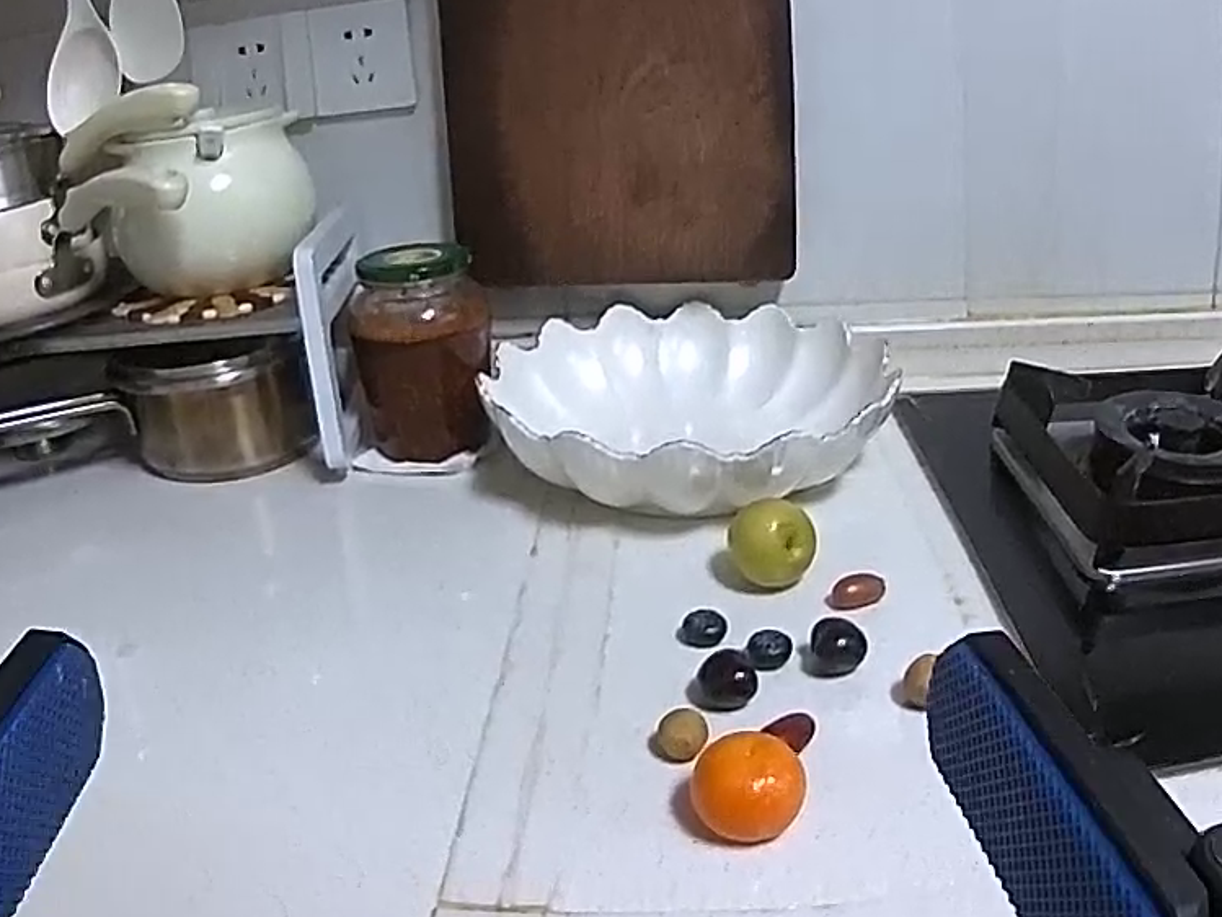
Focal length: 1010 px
1. Going sideways from the left border of the picture to the green apple, would the path cross the jar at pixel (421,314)'s horizontal position?
[A] yes [B] no
A
2. Would a person facing the camera need to reach to their right to get the jar?
[A] no [B] yes
B
3. Treating the image as a 2D array with row 0 at the bottom, is the green apple in a lower-numbered row than the jar?
[A] no [B] yes
B
